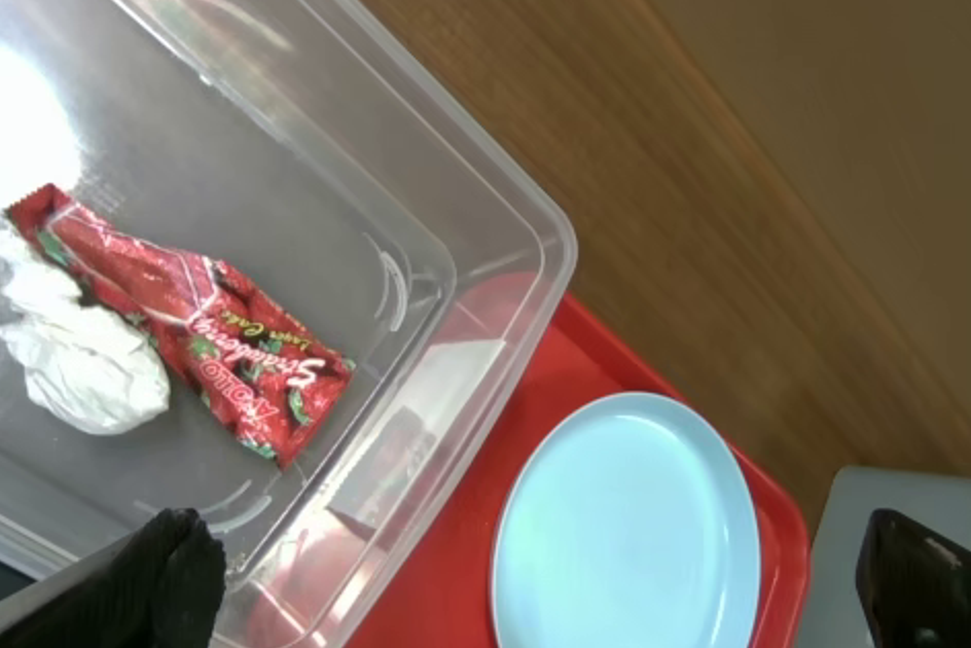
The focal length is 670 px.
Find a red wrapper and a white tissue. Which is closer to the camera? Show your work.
Red wrapper: at (235, 346), depth ≈ 26.9 cm
White tissue: at (97, 379), depth ≈ 22.4 cm
Comparison: 22.4 < 26.9
Closer to the camera: white tissue
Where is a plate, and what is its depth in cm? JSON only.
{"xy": [624, 587], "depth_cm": 37.0}
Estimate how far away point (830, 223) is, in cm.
54.0
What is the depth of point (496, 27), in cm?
39.4
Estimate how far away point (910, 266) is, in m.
0.534
